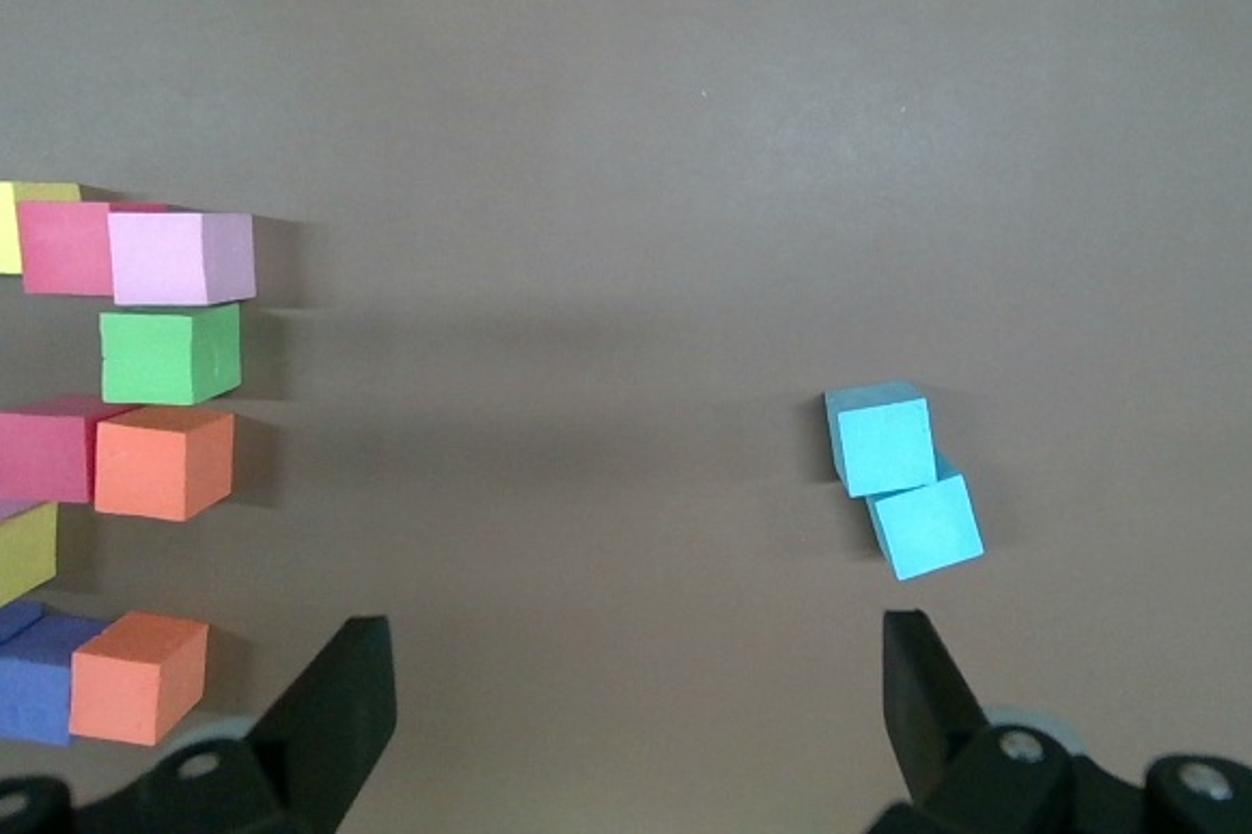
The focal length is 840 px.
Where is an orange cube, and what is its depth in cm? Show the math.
Position in the image: (141, 673)
Edges: (131, 741), (143, 612)
Size in pixels = √((143 - 131)² + (741 - 612)²) = 130 px
True size ≈ 8.8 cm
Distance = focal length × true size / size in pixels = 840 × 8.8 / 130 = 56.9 cm
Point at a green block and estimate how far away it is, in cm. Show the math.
Position in the image: (175, 358)
Edges: (169, 309), (173, 404)
Size in pixels = √((173 - 169)² + (404 - 309)²) = 95 px
True size ≈ 6.2 cm
Distance = focal length × true size / size in pixels = 840 × 6.2 / 95 = 54.8 cm
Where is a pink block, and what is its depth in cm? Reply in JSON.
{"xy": [46, 436], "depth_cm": 54.3}
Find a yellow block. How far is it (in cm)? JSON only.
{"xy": [16, 192], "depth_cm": 52.6}
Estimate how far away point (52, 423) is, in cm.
54.2
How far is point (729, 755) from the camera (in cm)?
63.8
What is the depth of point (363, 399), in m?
0.602
